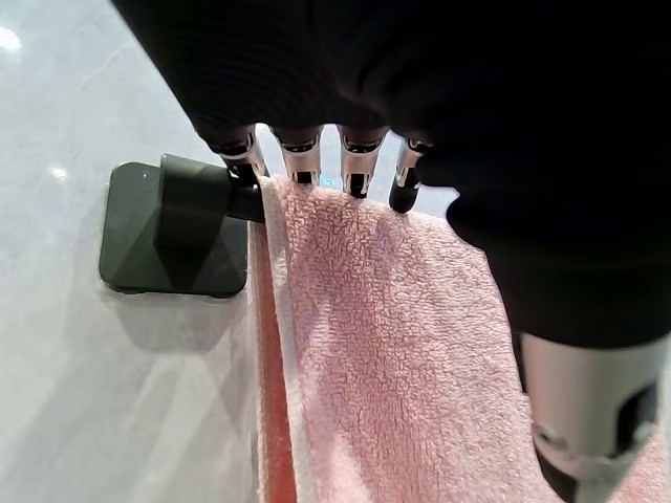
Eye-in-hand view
Pixel (191, 369) has a depth from the camera of 19 cm.
Of pixel (309, 171) and pixel (306, 329), the one with the larger depth is pixel (309, 171).
From the look of it, pixel (301, 342) is 13 cm from the camera.
The distance between the lens and pixel (593, 408) is 6 cm.
